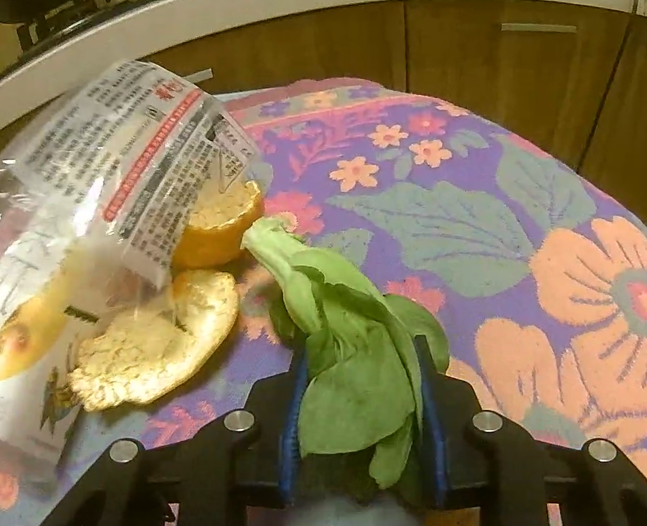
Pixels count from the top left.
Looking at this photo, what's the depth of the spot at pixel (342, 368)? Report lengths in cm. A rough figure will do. It's about 9 centimeters away.
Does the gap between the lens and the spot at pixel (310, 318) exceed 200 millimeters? no
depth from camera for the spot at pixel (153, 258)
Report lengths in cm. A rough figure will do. The depth is 14 centimeters.
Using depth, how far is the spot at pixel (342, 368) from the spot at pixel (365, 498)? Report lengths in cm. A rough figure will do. That's roughly 5 centimeters.
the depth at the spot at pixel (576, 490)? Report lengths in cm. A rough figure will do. Estimated at 6 centimeters.
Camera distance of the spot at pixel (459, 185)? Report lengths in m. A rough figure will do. 0.20 meters or so.
